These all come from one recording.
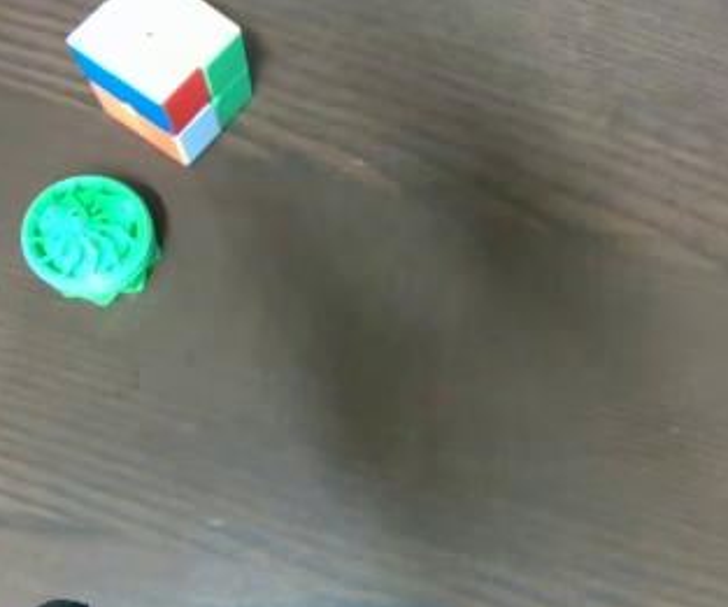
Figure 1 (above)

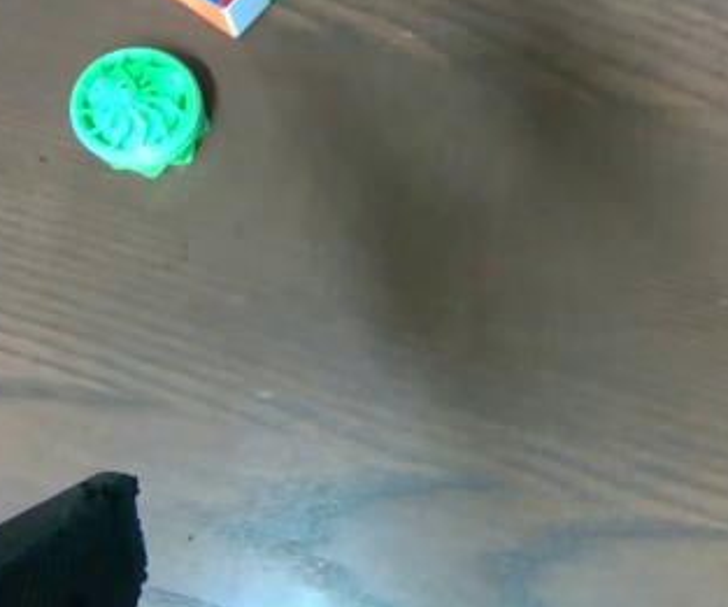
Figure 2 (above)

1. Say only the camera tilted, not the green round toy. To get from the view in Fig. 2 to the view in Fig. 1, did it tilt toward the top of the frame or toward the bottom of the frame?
toward the top of the frame
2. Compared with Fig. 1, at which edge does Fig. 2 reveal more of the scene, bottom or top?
bottom
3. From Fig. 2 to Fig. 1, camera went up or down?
up
